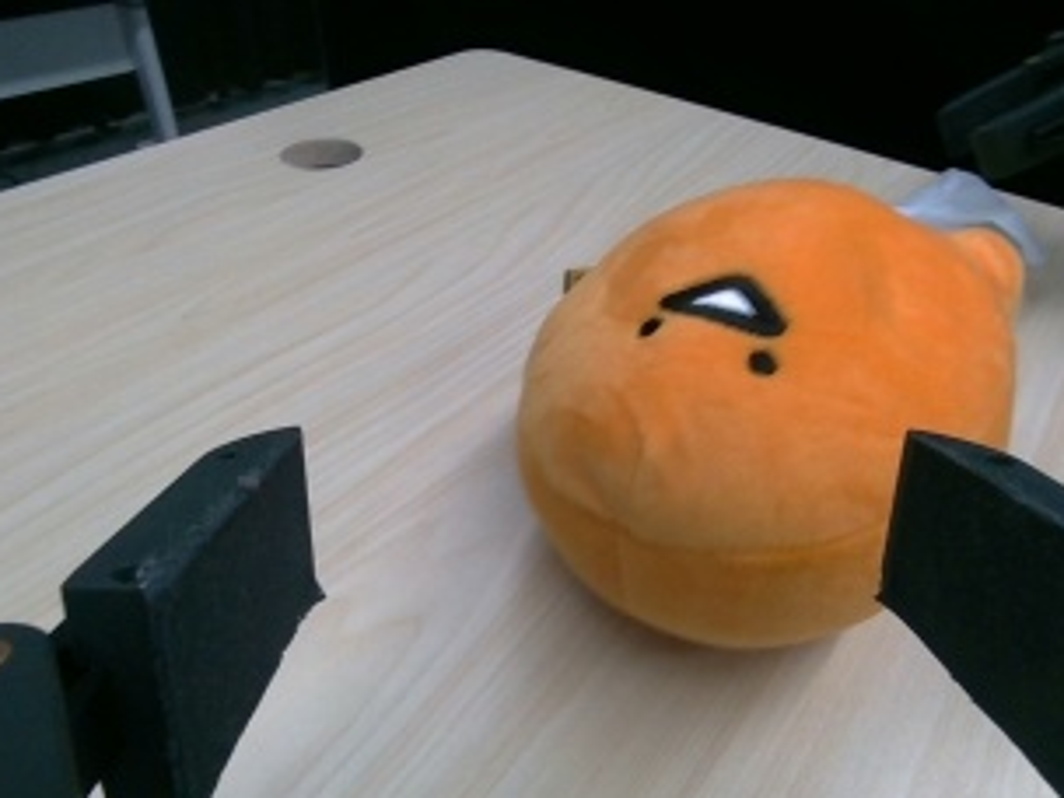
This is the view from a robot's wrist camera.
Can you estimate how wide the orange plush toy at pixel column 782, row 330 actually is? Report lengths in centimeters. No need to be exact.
About 12 centimeters.
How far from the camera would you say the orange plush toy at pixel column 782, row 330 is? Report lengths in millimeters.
About 165 millimeters.
